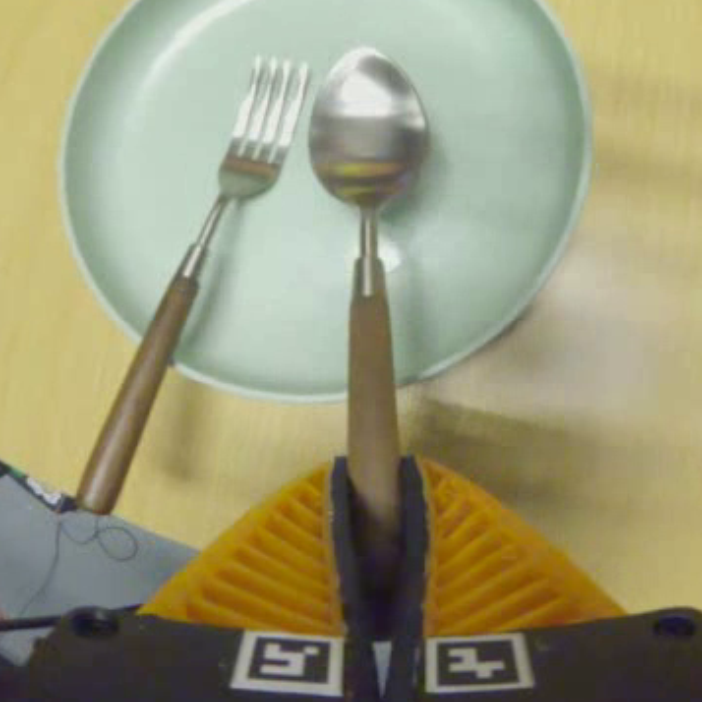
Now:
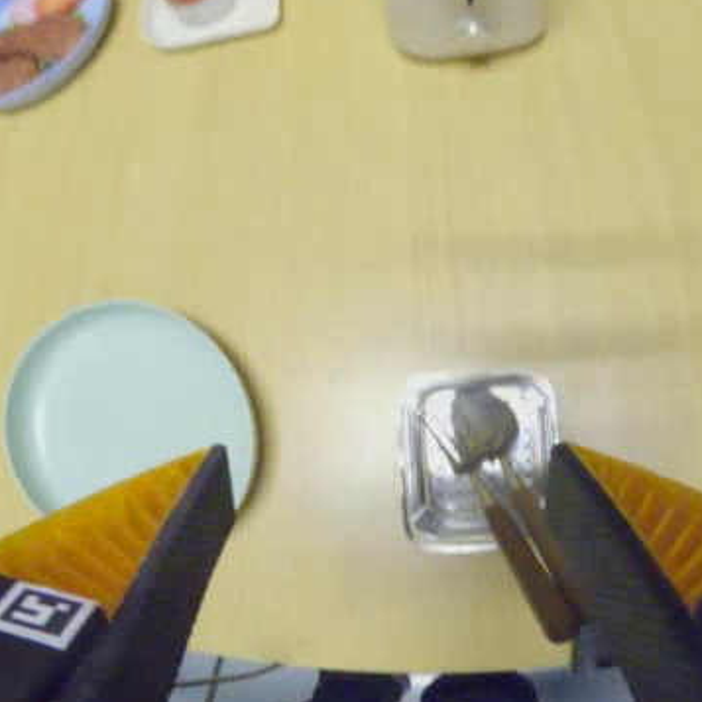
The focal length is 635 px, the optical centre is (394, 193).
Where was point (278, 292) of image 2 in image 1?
out of view
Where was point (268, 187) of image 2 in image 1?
out of view
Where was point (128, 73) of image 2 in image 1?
out of view
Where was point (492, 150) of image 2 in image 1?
out of view
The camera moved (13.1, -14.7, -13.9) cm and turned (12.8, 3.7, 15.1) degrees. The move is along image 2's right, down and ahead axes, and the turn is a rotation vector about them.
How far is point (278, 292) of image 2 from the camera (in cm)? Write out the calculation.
In image 1: out of view, so can't triangulate
Depth by eye ≈ 41.2 cm
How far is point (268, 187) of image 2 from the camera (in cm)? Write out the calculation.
In image 1: out of view, so can't triangulate
Depth by eye ≈ 45.1 cm
